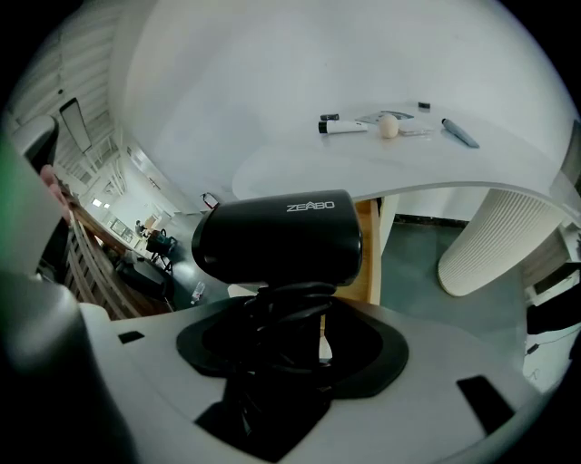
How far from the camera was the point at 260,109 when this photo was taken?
1.993 feet

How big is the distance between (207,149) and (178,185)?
1304 mm

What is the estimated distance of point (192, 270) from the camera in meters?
1.529

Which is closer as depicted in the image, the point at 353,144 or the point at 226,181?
the point at 353,144

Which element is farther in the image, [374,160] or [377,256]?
[377,256]

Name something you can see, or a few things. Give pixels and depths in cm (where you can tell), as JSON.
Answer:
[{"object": "black hair dryer", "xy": [278, 240], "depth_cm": 9.5}, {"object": "wooden drawer", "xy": [369, 257]}]

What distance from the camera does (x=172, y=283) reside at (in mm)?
1499

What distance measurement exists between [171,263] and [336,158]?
2.733 meters

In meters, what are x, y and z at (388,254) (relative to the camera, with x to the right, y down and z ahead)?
(0.627, 0.145, 0.751)

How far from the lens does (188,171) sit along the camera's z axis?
4.497 ft

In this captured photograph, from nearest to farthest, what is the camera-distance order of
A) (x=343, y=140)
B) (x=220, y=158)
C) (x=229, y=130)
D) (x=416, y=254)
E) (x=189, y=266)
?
1. (x=343, y=140)
2. (x=416, y=254)
3. (x=229, y=130)
4. (x=220, y=158)
5. (x=189, y=266)

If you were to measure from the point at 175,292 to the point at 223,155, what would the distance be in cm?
176.6

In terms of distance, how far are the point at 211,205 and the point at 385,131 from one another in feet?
5.757

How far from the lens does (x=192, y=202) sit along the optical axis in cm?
212.1

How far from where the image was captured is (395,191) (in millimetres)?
144

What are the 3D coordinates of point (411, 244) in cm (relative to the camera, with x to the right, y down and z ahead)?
(79.3, 8.4, 71.7)

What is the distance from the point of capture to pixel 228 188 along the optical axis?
1373mm

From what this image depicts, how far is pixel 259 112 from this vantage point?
0.628 meters
